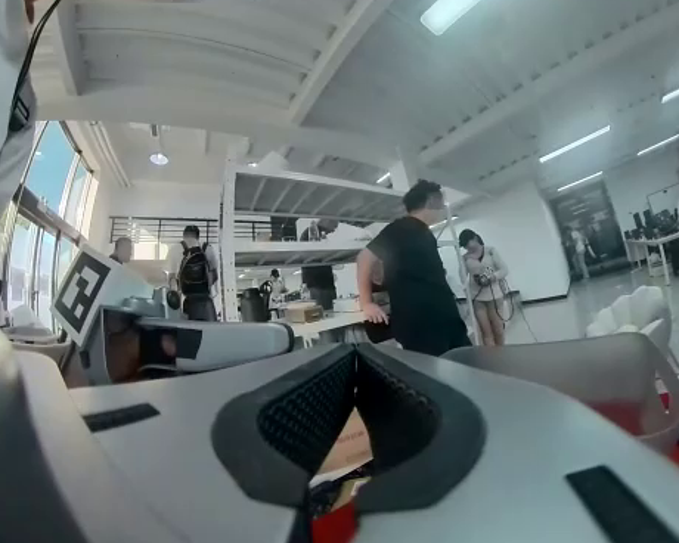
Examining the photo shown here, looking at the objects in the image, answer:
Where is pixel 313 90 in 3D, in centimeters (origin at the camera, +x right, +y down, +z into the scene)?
(-24.1, -146.3, 145.6)

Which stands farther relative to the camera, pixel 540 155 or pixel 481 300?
pixel 540 155

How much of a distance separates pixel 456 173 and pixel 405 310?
3619mm

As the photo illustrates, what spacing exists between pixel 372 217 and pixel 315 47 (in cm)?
169.8

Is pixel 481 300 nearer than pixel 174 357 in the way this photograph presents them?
No

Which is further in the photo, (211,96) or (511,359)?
(211,96)

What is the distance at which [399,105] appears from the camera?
1.944 m

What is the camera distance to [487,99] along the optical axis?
176.8 centimetres

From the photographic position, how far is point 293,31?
1.063 meters

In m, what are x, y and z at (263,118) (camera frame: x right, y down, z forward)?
(-0.743, -1.397, 1.733)

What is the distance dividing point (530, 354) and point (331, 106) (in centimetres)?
249.3

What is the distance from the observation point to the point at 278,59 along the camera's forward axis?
1.302m

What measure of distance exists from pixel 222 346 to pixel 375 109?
263.0cm

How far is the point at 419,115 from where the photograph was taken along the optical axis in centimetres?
211.1

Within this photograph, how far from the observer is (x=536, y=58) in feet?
3.518

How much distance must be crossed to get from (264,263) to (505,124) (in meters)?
3.520

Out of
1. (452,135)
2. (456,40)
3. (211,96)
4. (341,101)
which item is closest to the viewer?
(456,40)

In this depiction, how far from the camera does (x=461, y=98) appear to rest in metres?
1.790

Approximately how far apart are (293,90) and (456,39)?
1562mm

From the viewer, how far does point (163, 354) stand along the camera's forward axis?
136 mm

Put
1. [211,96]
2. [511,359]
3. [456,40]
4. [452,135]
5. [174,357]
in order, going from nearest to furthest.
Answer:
[174,357]
[511,359]
[456,40]
[211,96]
[452,135]

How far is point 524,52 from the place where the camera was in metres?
1.053

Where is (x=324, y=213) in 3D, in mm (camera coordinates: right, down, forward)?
(-148, -534, 1999)
